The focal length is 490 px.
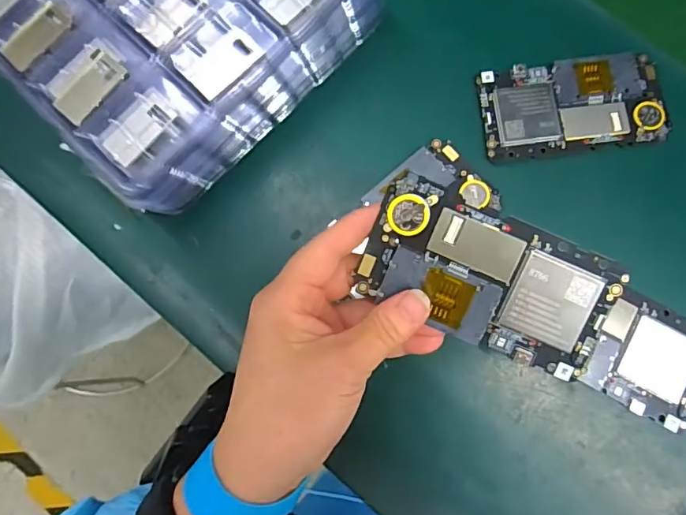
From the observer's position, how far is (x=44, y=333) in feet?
1.762

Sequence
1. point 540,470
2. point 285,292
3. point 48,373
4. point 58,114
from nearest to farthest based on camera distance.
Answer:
point 285,292 → point 540,470 → point 58,114 → point 48,373

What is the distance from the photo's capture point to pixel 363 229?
9.60 inches

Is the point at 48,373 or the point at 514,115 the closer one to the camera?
the point at 514,115

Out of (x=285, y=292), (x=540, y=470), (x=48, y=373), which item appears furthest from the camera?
(x=48, y=373)

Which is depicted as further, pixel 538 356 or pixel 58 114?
pixel 58 114

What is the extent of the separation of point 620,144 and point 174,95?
0.290m

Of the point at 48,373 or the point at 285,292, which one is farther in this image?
the point at 48,373

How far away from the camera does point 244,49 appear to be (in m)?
0.305

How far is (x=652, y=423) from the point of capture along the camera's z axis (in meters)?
0.276

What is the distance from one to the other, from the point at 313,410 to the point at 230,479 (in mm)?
43

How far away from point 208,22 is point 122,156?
0.097 meters

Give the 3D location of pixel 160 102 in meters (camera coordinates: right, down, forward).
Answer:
(-0.106, -0.094, 0.312)

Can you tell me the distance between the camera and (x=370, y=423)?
30.2 cm

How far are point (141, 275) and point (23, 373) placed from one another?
1.072 ft

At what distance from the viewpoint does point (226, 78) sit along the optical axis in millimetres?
304

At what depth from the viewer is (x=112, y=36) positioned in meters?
0.323

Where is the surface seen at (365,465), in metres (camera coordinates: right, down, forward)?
(0.016, 0.122, 0.297)

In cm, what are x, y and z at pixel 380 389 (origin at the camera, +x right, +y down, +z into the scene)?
(2.6, 8.1, 30.6)

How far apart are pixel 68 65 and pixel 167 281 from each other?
14.4cm

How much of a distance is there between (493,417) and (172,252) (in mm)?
231

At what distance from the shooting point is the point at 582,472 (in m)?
0.285

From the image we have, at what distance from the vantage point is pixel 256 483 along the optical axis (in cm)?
22.1
